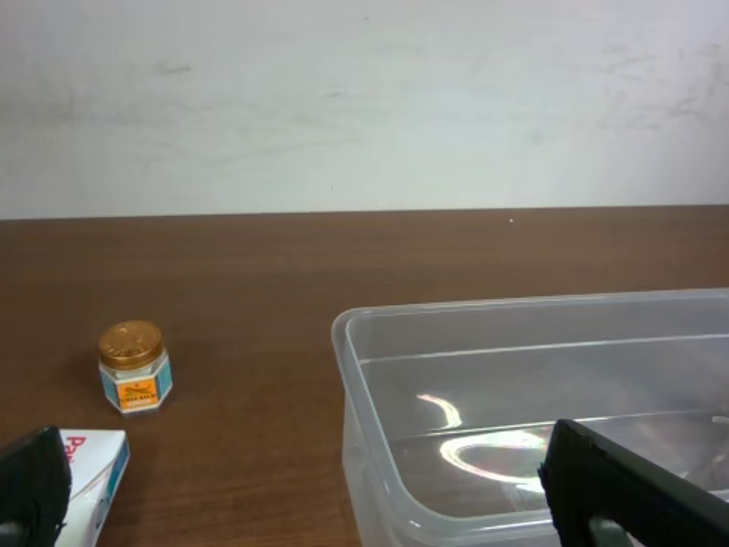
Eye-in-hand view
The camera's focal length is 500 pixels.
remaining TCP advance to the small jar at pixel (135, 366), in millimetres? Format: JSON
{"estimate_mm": 177}
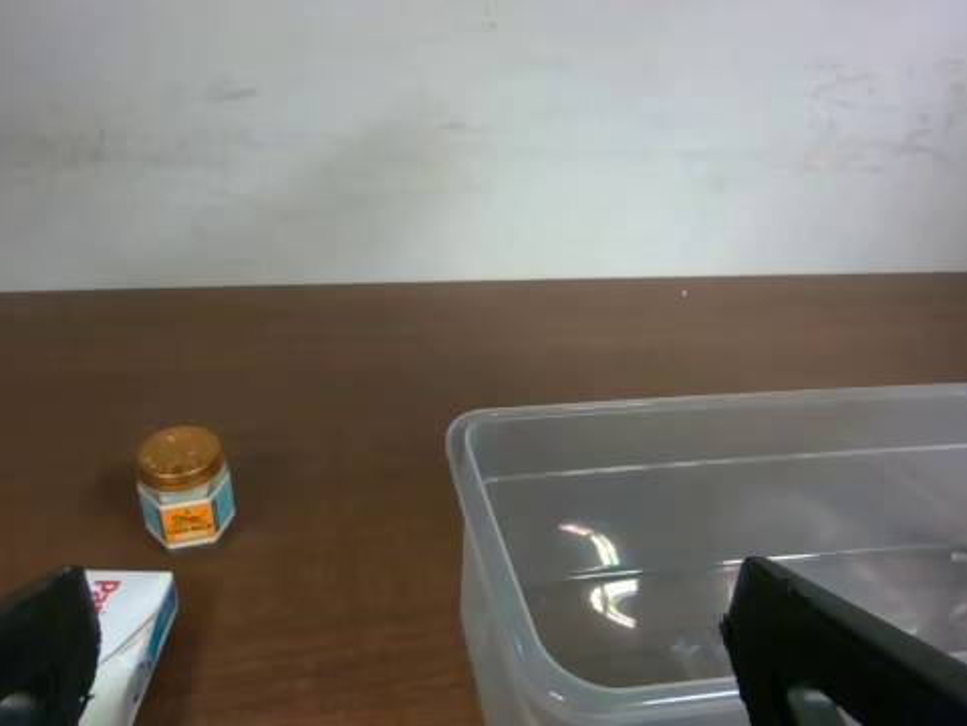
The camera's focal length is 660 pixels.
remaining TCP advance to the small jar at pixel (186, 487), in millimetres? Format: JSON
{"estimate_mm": 177}
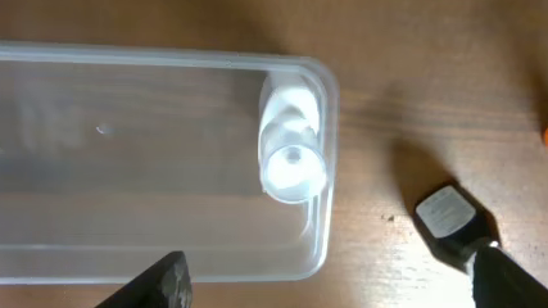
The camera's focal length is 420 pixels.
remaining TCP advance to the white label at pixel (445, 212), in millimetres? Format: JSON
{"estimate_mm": 190}
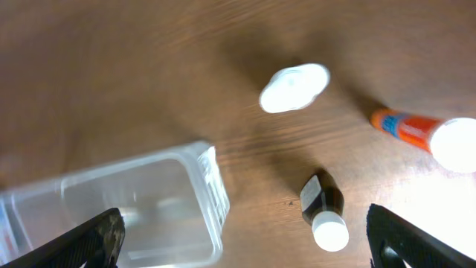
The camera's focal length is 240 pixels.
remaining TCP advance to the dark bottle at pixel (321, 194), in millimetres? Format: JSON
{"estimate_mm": 135}
